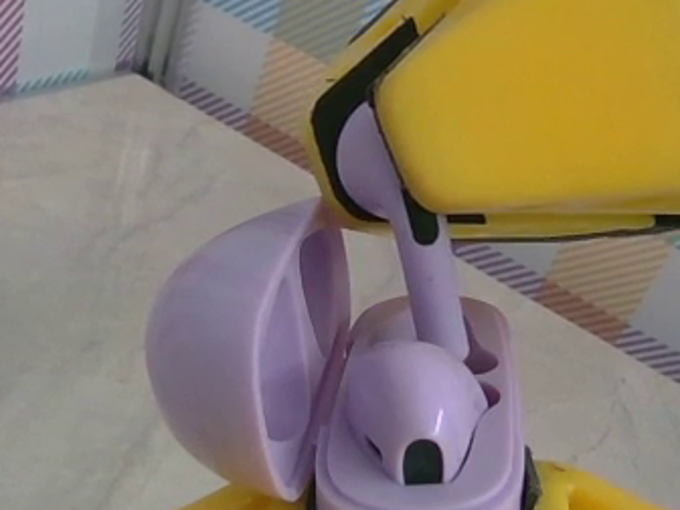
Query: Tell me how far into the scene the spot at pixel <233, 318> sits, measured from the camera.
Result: approx. 0.071 m
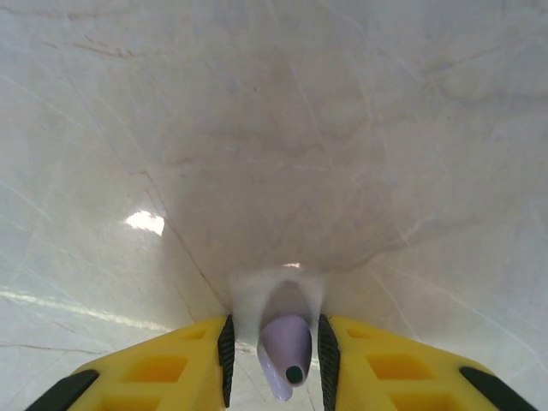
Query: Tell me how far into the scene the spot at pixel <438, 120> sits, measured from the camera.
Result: approx. 0.067 m
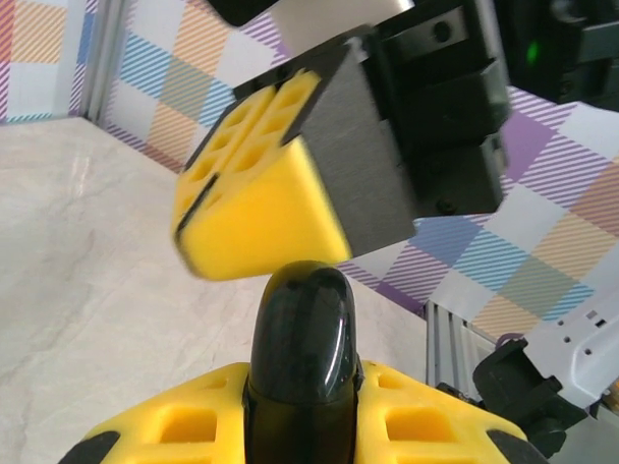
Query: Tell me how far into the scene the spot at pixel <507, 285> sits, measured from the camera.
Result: approx. 0.688 m
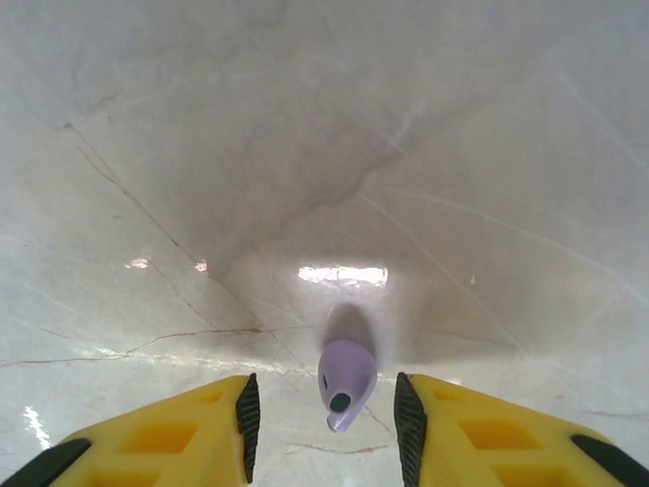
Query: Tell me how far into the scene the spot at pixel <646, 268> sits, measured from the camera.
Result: approx. 0.083 m
